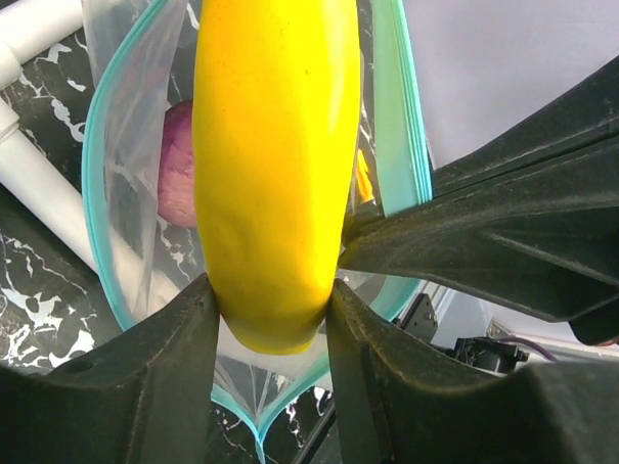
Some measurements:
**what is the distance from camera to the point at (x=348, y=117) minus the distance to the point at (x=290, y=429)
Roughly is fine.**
Roughly -33 cm

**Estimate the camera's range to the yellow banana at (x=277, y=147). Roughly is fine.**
Roughly 9 cm

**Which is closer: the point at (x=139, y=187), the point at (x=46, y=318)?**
The point at (x=139, y=187)

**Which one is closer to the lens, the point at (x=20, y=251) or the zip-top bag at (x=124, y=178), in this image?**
The zip-top bag at (x=124, y=178)

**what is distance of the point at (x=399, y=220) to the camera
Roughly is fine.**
Roughly 11 cm

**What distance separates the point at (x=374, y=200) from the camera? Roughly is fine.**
Roughly 12 cm

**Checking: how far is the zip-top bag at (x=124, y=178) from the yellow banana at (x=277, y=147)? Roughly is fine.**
Roughly 8 cm

